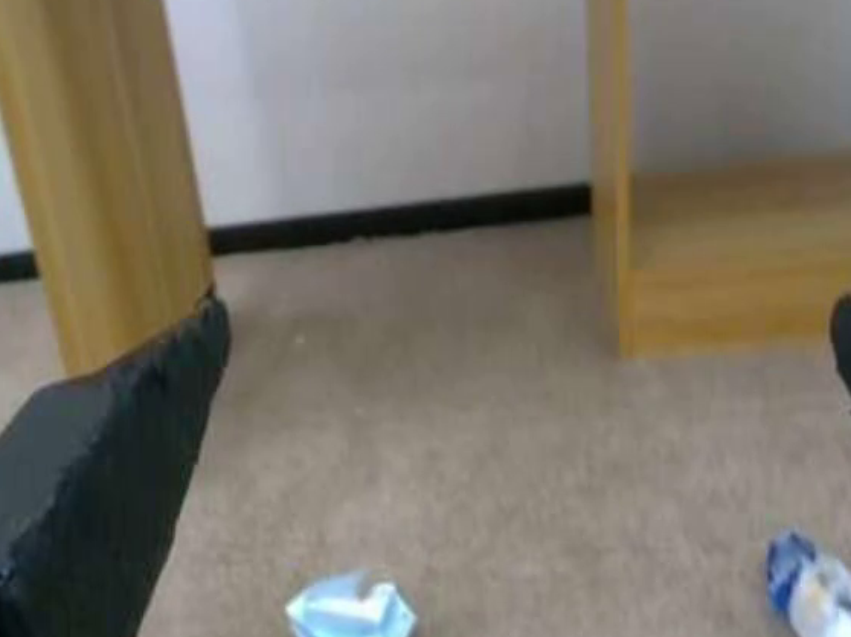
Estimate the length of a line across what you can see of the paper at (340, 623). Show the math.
Actual span ≈ 10.5 cm
Opposite edges: (295, 635), (409, 606)
Span in pixels = √((409 − 295)² + (635 − 606)²) = 118 px
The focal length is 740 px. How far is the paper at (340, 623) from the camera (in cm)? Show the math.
Depth = focal length × actual span ÷ span in pixels = 740 × 10.5 ÷ 118 = 65.8 cm
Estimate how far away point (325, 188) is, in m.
1.528
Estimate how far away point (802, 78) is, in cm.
142.2
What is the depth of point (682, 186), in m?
1.270
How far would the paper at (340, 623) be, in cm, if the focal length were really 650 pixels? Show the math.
Depth = focal length × actual span ÷ span in pixels = 650 × 10.5 ÷ 118 = 57.8 cm
